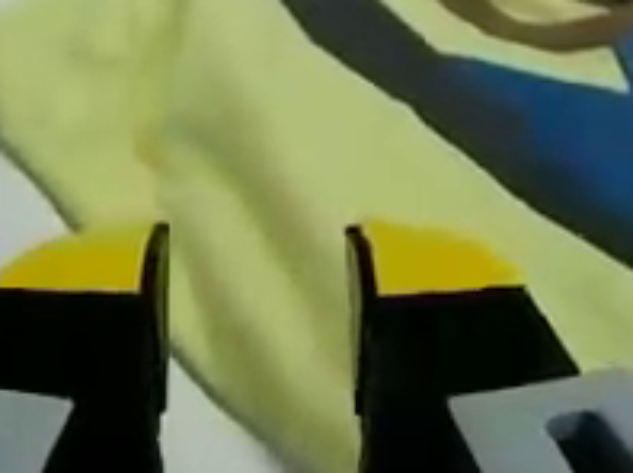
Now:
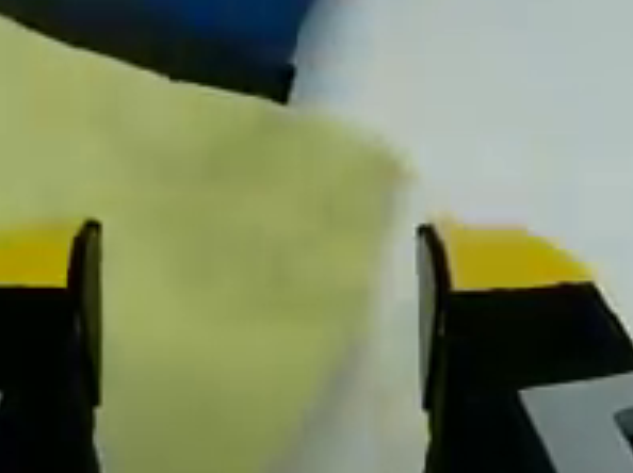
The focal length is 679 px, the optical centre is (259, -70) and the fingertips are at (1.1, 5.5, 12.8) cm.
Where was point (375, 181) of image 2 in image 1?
out of view
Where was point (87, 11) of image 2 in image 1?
[551, 184]
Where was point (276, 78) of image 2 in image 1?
out of view
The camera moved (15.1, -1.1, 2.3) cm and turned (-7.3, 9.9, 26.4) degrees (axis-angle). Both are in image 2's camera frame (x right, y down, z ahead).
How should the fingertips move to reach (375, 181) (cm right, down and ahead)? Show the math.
Same point in image 1: out of view, so can't triangulate
Estimated depth ≈ 15.4 cm
Right of the camera ≈ 2.8 cm
Down from the camera ≈ 6.1 cm
From the fingertips = (right, down, depth) - fingertips = (2.8, 6.1, 15.4) - (1.1, 5.5, 12.8) = (1.7, 0.6, 2.6) cm
Would closing now pinch that exact spot? no
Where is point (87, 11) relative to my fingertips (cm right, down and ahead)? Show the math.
Same point in image 1: (551, 184)
Lens distortion: too large to triangulate
Estimated depth ≈ 22.4 cm
Right of the camera = (x - centre x) * depth / focal length = (87 - 259) * 22.4 / 679 = -5.7 cm
Down from the camera = (y - centre y) * depth / focal length = (11 - (-70)) * 22.4 / 679 = 2.7 cm
From the fingertips = (right, down, depth) - fingertips = (-5.7, 2.7, 22.4) - (1.1, 5.5, 12.8) = (-6.8, -2.8, 9.6) cm
Would closing now pinch that exact spot? no
